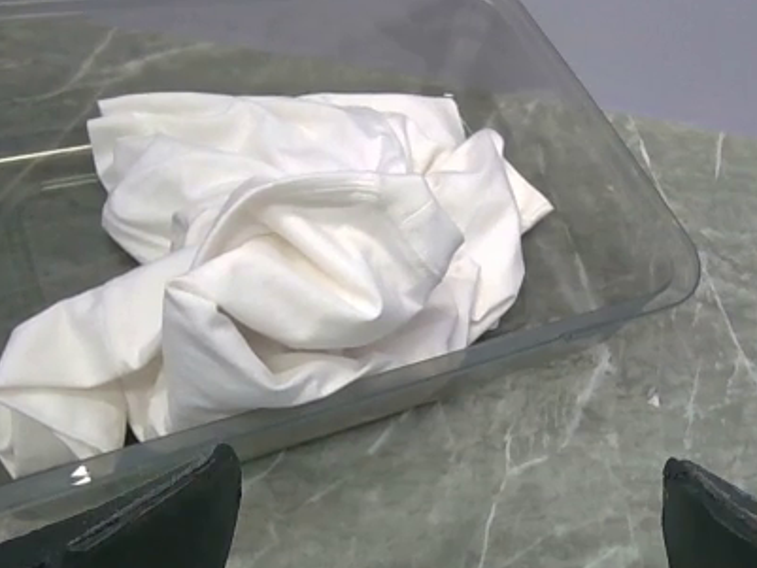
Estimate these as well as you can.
fingertips → the cloth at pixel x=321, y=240: 20.9 cm
